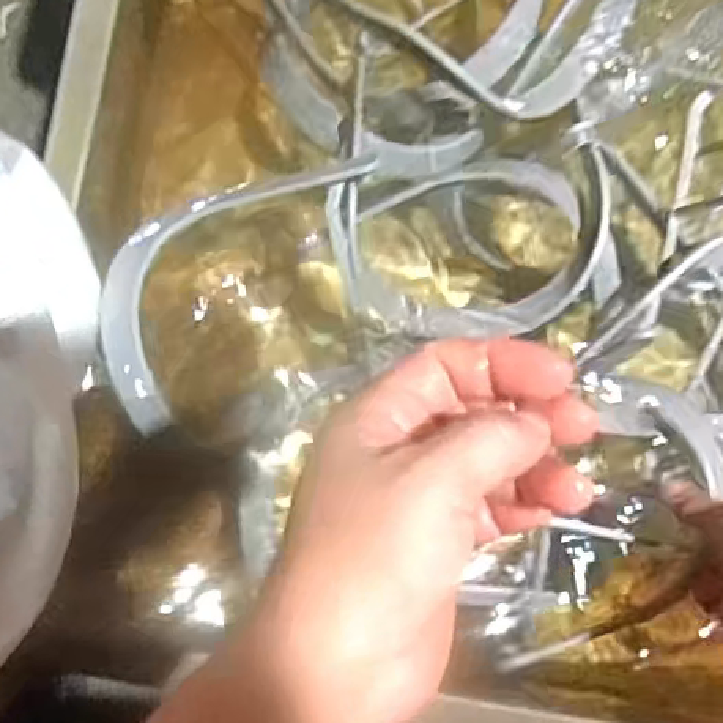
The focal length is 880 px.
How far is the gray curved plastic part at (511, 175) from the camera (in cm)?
55.3
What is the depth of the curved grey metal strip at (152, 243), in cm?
52.7
